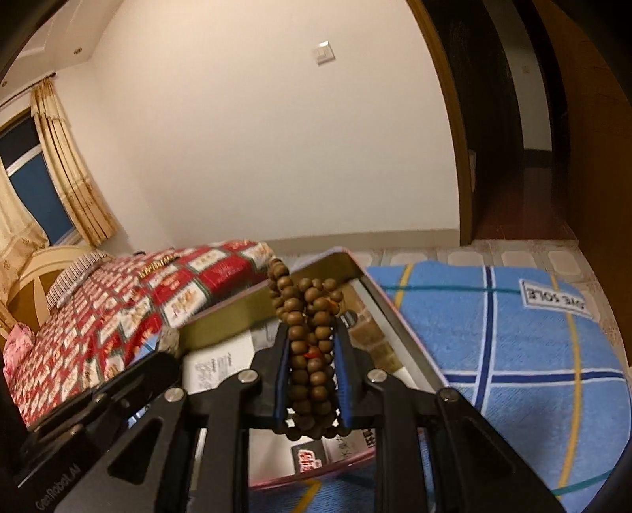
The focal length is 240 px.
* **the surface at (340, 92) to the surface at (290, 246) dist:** 987 mm
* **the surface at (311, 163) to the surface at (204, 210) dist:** 936 mm
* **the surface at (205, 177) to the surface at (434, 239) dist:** 1448 mm
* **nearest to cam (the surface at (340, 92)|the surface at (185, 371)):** the surface at (185, 371)
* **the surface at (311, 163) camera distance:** 1127 mm
